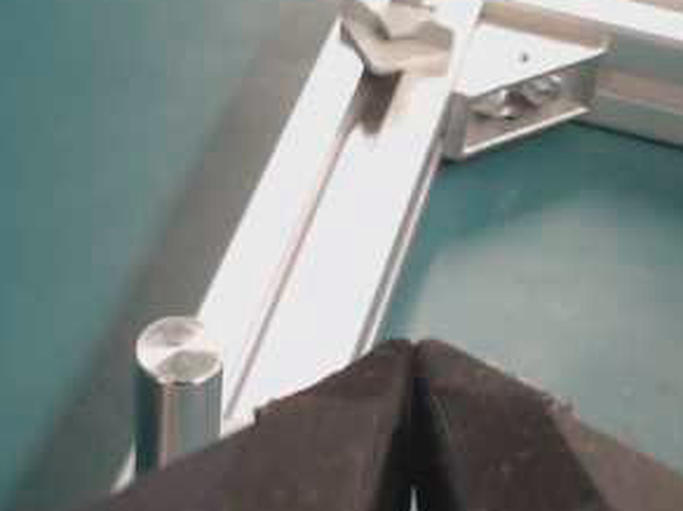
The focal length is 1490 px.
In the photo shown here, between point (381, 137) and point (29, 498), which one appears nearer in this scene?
point (29, 498)

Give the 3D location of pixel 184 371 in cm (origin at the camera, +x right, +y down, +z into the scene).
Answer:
(-2.0, 1.5, 19.4)

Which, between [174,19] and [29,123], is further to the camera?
[174,19]

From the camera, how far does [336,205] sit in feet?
1.019

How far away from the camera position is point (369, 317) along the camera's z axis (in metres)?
0.292

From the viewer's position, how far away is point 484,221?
1.133 feet

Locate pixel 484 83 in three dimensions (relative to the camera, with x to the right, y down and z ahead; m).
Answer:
(0.033, -0.039, 0.343)

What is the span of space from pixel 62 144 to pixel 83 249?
0.117 feet

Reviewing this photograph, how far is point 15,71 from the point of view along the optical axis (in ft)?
1.207

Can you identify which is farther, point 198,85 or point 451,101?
point 198,85

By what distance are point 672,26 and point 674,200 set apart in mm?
42

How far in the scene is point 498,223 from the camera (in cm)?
34.5

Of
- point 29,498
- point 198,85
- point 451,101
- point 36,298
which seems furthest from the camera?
point 198,85

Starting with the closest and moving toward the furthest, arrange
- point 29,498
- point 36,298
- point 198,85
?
point 29,498 < point 36,298 < point 198,85

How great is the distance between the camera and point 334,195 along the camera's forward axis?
31.3 centimetres

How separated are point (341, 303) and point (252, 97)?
9.8cm

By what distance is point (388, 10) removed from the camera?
34.1 cm

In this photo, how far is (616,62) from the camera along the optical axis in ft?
1.194

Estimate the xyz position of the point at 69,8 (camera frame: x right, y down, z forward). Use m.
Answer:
(-0.070, -0.064, 0.389)

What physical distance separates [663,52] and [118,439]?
241 millimetres

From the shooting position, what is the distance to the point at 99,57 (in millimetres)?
375

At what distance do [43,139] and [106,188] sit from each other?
0.073ft
